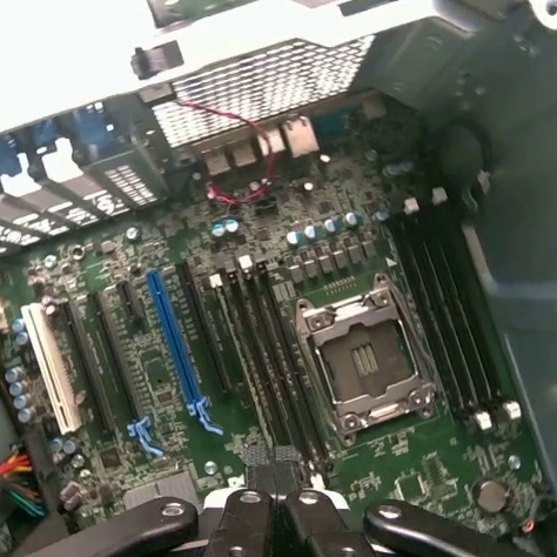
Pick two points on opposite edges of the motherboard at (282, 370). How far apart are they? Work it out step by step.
Actual span ≈ 30.7 cm
Endpoints: (53, 452), (482, 299)
Span in pixels = √((482 - 53)² + (452 - 299)²) = 455 px
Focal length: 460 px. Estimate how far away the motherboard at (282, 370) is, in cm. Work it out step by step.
Distance from the camera = focal length · actual span / span in pixels = 460 · 30.7 / 455 = 31.0 cm
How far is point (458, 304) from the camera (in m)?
0.316
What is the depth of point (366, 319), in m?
0.307
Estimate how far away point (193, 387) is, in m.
0.302
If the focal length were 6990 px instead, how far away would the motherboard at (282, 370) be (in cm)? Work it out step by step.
Distance from the camera = focal length · actual span / span in pixels = 6990 · 30.7 / 455 = 471.6 cm
